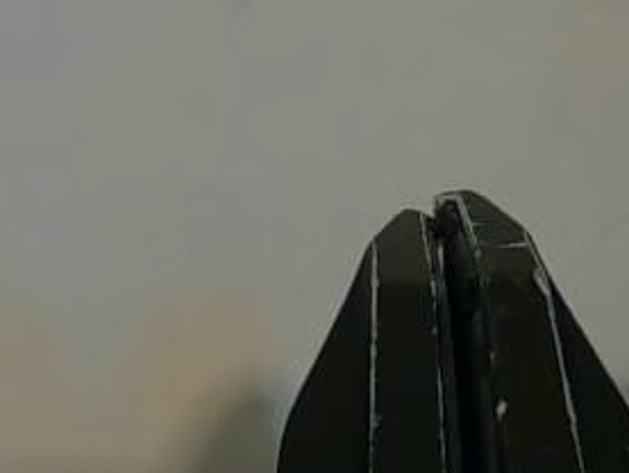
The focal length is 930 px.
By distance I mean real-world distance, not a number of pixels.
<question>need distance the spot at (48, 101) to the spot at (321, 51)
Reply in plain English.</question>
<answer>They're about 7.5 centimetres apart.</answer>
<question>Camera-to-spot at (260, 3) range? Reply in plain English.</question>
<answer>It's roughly 25.9 centimetres from the lens.</answer>
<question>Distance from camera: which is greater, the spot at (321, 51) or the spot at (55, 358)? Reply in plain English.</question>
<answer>My answer is the spot at (321, 51).</answer>
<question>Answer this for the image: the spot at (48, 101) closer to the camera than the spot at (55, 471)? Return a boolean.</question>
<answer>False</answer>
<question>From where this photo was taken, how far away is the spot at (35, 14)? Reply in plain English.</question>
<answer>It's roughly 24.0 centimetres from the lens.</answer>
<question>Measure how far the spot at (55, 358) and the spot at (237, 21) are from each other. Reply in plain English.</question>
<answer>About 11.1 centimetres, straight-line.</answer>
